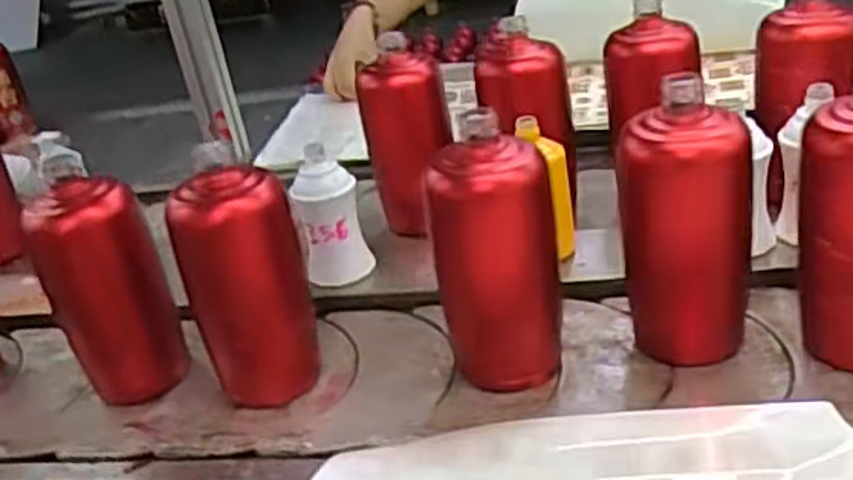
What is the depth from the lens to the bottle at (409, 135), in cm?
82.6
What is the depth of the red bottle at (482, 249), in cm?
58.2
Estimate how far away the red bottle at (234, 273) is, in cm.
62.2
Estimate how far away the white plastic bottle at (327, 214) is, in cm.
74.0
